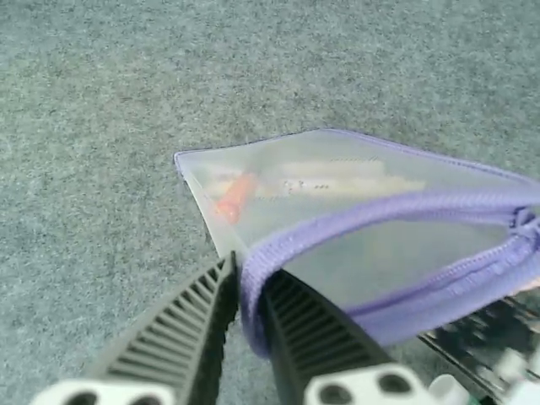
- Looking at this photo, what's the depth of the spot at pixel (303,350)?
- 8.8 centimetres
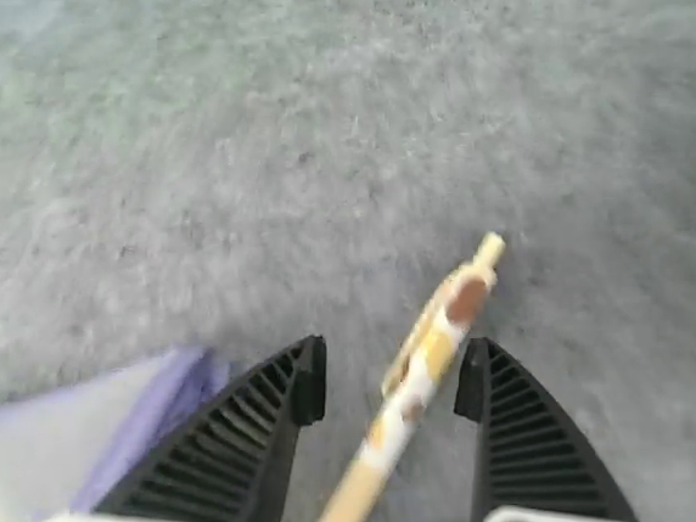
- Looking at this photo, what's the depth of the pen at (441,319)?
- 15.8 centimetres
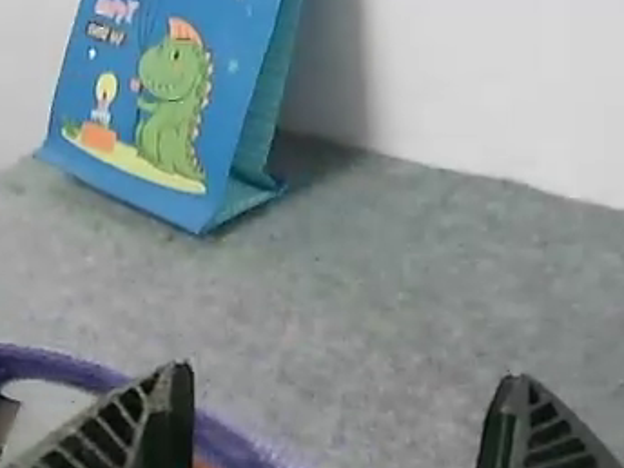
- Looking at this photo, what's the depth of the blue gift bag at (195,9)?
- 54.2 centimetres
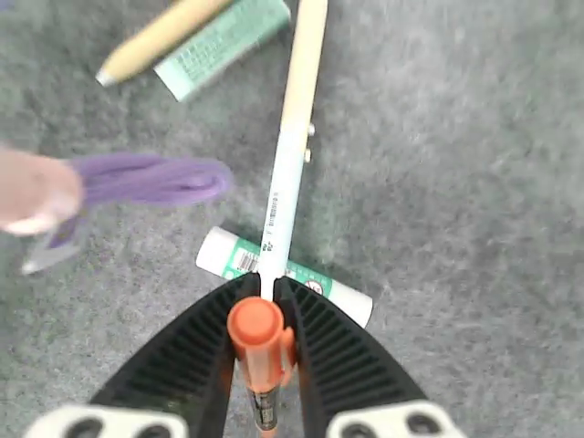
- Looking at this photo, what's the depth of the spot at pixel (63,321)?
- 19.9 centimetres
